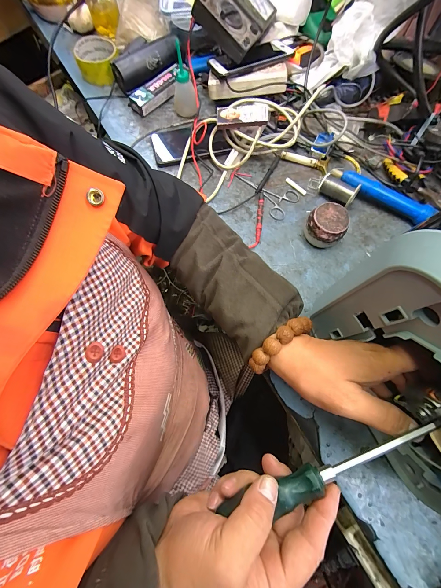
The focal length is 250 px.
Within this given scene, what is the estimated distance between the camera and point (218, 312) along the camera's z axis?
30.8 centimetres

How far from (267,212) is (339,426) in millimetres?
358

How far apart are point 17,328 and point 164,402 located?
170mm

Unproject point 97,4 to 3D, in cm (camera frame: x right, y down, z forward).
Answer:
(-26.3, -61.7, 54.3)

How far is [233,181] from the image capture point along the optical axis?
19.15 inches

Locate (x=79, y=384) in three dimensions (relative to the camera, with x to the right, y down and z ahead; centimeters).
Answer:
(-10.4, 6.7, 18.9)

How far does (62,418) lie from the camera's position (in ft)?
0.581

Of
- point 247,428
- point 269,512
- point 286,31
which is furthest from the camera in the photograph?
point 286,31

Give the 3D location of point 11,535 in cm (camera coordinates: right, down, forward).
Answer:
(-12.6, 14.5, 15.3)

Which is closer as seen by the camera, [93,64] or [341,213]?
[341,213]

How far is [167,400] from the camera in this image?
0.907 feet

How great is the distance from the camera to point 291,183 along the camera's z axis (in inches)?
18.99

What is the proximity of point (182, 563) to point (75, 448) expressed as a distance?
112 millimetres

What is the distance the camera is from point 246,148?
0.489 metres

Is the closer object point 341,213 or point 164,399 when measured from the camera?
point 164,399

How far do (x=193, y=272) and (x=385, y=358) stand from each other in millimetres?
226

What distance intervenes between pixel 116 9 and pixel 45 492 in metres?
0.838

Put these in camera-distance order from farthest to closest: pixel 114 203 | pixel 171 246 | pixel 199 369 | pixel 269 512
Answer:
pixel 199 369 → pixel 171 246 → pixel 269 512 → pixel 114 203

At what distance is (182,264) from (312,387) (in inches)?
8.22

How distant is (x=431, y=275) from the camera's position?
0.156 meters

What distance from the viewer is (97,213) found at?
164 mm

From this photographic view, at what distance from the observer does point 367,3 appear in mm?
417
